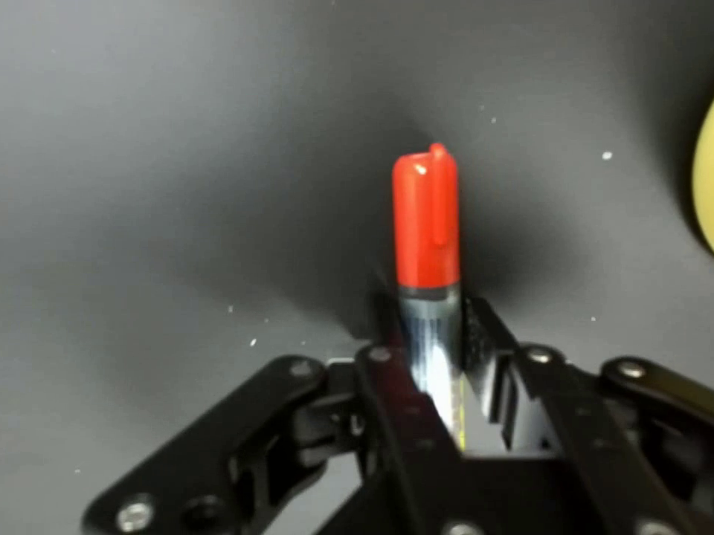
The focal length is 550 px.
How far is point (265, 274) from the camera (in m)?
0.168
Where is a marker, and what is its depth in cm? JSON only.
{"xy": [423, 172], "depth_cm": 14.8}
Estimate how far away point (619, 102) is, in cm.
15.9
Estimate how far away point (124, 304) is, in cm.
16.8
